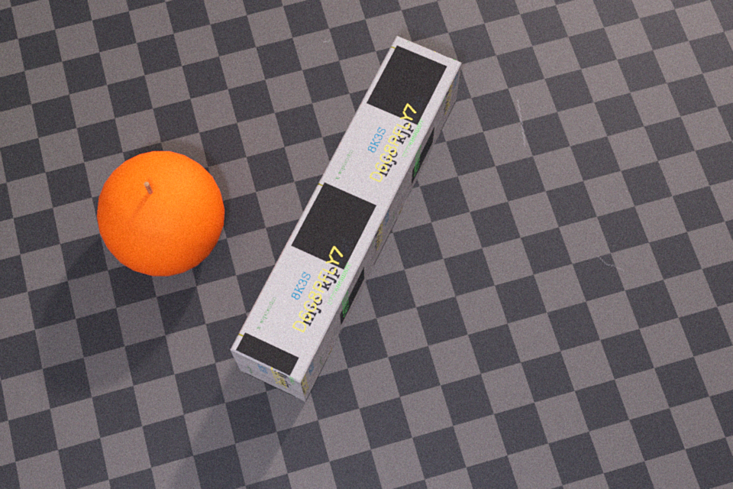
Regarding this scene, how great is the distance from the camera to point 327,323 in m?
0.544

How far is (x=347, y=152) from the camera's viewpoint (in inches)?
22.60

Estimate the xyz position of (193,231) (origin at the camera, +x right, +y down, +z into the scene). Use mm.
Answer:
(-85, -7, 558)

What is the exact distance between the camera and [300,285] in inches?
21.67

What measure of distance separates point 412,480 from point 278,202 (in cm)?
16.5

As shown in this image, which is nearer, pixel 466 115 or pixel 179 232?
pixel 179 232

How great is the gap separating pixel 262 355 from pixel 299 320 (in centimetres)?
2.5

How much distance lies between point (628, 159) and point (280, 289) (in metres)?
0.211

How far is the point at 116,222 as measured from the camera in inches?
21.85

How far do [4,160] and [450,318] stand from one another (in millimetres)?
261

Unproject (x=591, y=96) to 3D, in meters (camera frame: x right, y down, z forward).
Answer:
(0.126, -0.083, 0.634)

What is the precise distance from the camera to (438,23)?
65.1cm

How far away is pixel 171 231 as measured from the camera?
21.75 inches

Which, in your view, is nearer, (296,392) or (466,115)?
(296,392)

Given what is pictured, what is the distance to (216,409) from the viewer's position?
57.7cm

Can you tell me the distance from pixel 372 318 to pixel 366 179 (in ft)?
0.248

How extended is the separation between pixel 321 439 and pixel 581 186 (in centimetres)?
19.6

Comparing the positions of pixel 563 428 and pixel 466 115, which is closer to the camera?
pixel 563 428

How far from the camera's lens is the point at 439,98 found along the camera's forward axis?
584mm

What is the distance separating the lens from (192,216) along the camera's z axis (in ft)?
1.825

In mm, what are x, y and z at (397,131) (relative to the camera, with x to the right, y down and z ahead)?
(16, -58, 578)
